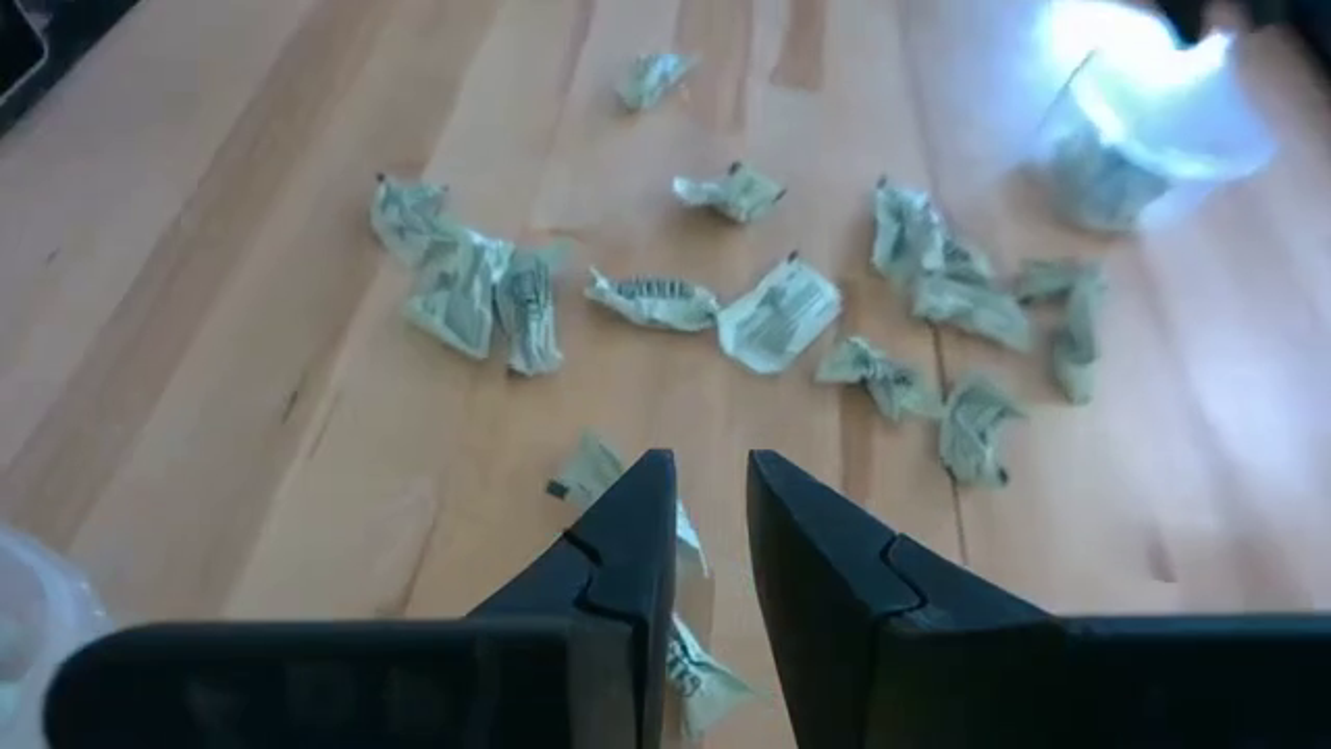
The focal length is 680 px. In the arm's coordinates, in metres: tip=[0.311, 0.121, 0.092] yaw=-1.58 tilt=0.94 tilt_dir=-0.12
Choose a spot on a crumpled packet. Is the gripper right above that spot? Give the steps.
Crumpled packet: pixel (687, 664)
Going straight down, the gripper lands at: (644, 630)
Gap right in the image ≈ 0.011 m
Gap up in the image ≈ -0.010 m
Image right, in the arm's axes = (cos(yaw), sin(yaw)) = (cos(-1.58), sin(-1.58)) = (-0.009, -1.000)
Image up, in the arm's axes = (-sin(yaw), cos(yaw)) = (1.000, -0.009)
Move = gap right × image right + gap up × image up = 0.011 × (-0.009, -1.000) + (-0.010) × (1.000, -0.009) = (-0.010, -0.011) m
New position = tip + move = (0.311, 0.121) + (-0.010, -0.011) = (0.301, 0.110) m
Length of the move = √((-0.010)² + (-0.011)²) = 0.015 m
Lined up (within 0.02 m)? 0.015 < 0.02, so yes
